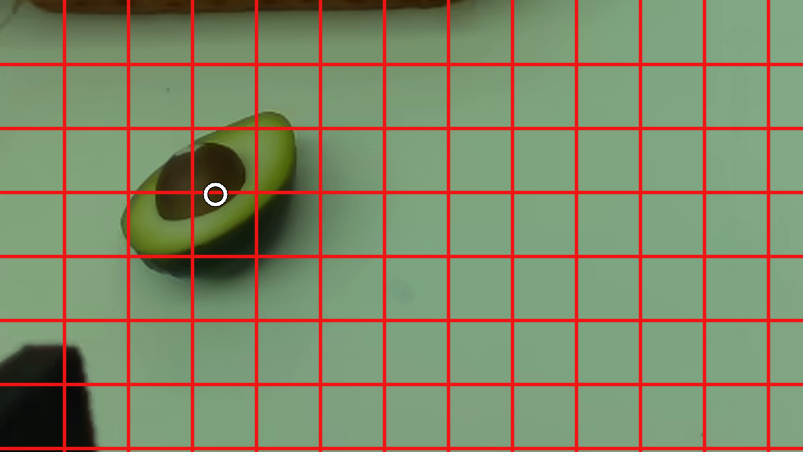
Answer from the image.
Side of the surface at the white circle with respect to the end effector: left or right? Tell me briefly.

Left, as far as I can tell.

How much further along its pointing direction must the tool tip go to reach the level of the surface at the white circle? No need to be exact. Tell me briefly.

12 inches forward.

